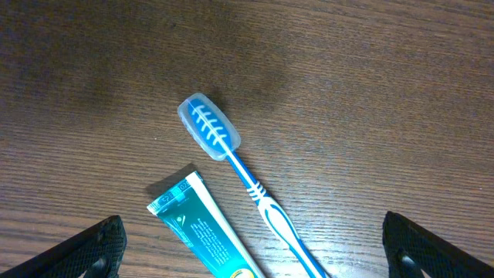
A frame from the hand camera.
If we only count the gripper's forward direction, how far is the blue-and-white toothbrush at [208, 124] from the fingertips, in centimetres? 5 cm
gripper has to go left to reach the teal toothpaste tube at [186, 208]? yes
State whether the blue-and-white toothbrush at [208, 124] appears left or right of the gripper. left
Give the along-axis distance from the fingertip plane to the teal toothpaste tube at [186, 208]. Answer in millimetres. 43 mm
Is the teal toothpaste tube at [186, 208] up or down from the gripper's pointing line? down
